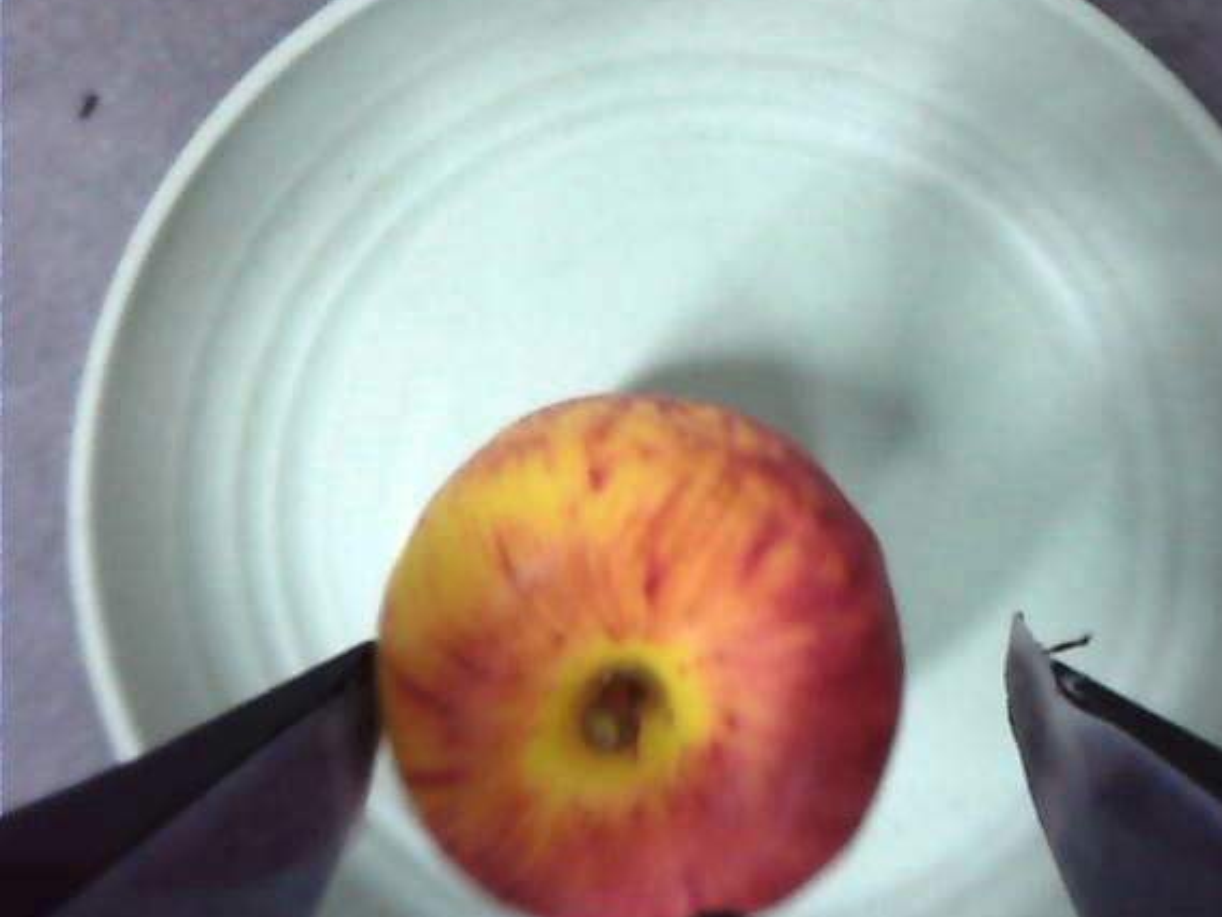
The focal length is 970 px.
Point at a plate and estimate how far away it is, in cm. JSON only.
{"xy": [911, 216], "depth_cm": 16.6}
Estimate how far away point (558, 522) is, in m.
0.104
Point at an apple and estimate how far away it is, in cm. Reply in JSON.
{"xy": [642, 655], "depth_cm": 10.5}
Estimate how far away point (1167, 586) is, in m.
0.160
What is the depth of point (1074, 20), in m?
0.145
